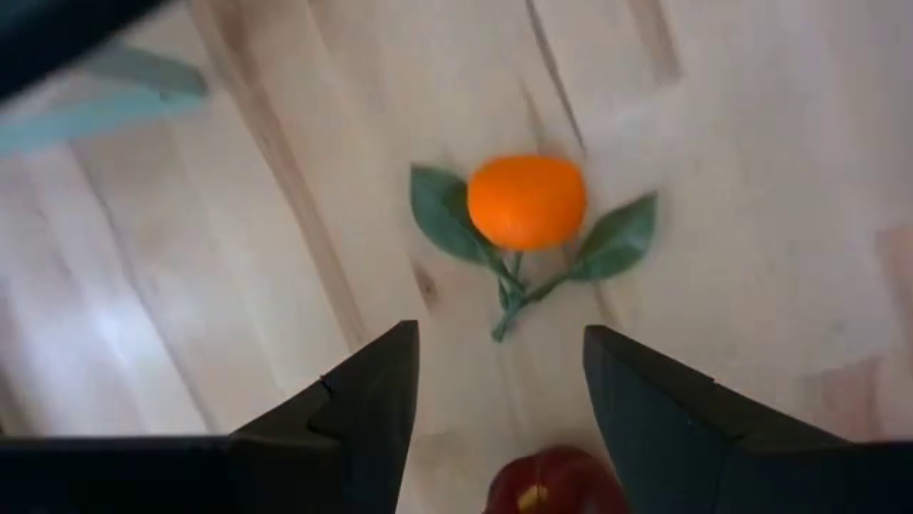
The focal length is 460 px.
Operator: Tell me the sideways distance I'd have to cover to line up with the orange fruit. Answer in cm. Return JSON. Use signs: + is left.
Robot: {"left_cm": -1.3}
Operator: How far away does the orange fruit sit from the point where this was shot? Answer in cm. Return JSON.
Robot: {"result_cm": 15.7}
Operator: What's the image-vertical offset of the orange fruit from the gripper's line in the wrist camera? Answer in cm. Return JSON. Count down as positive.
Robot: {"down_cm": -2.4}
